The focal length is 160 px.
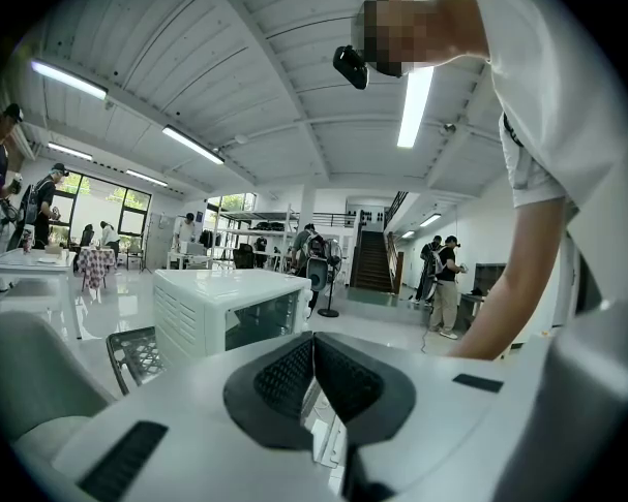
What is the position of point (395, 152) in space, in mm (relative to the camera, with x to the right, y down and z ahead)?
(1359, -1647, 2192)

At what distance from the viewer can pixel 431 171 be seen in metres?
2.33

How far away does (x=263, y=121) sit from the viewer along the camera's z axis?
1.88 metres

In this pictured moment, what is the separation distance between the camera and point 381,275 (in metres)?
4.72

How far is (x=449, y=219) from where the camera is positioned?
11.786 ft

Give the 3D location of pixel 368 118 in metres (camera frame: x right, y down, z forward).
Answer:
(0.672, -1.624, 1.522)

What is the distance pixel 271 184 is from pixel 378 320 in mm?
3879

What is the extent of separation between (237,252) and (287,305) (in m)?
2.53

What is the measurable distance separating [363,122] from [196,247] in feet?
12.57

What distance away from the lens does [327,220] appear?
4964mm

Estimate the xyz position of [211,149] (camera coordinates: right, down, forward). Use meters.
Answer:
(-2.008, -2.033, 2.438)

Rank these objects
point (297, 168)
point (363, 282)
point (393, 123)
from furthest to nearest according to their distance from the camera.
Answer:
point (363, 282)
point (297, 168)
point (393, 123)

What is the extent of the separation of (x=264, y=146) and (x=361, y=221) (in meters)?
3.43

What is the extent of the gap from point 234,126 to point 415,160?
3074 mm

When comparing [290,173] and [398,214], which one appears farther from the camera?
[398,214]

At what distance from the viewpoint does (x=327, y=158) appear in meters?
2.71

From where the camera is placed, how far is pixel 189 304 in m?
0.21

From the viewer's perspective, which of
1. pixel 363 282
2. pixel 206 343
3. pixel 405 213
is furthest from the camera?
pixel 363 282

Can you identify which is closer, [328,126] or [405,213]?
[328,126]

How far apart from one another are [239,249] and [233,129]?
2.09 meters

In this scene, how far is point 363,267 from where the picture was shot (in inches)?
191.89

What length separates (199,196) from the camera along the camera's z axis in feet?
14.40

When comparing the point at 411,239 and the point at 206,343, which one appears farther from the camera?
the point at 411,239
